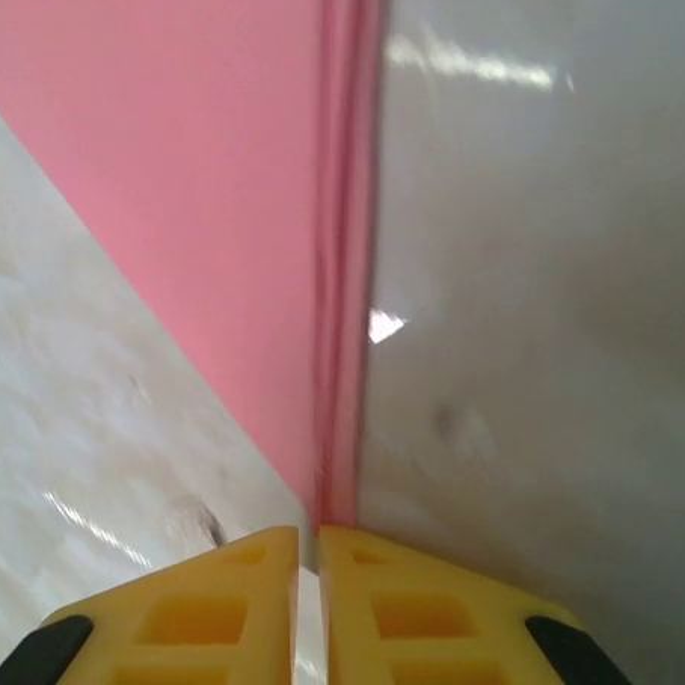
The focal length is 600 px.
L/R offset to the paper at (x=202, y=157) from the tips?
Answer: Left by 1.5 centimeters.
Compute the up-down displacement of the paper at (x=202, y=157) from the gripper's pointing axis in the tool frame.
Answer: Up by 5.9 centimeters.
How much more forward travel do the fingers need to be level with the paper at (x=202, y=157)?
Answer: Approx. 1.2 centimeters.
